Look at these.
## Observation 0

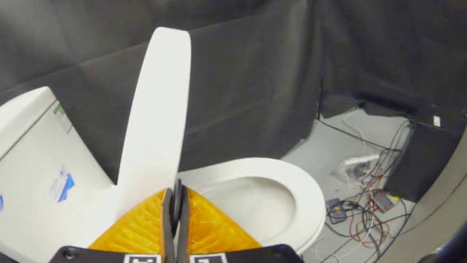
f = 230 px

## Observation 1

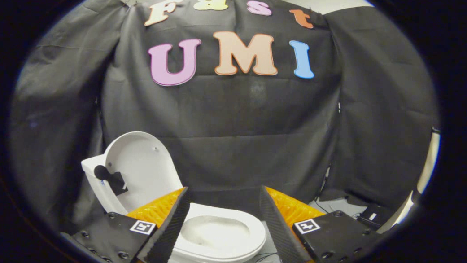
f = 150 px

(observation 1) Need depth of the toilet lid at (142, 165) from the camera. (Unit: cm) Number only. 45.6
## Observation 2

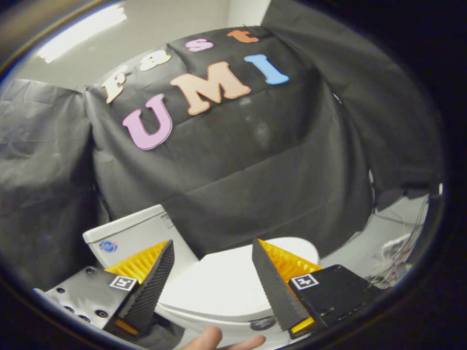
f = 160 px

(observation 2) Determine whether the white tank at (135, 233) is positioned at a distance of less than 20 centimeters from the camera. no
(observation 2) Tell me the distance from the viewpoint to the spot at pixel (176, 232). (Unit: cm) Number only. 54.1
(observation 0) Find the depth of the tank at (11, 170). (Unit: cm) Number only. 20.2
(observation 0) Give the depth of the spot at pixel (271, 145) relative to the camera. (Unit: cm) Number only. 101.5
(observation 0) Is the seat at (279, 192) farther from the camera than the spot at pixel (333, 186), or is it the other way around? spot at pixel (333, 186)
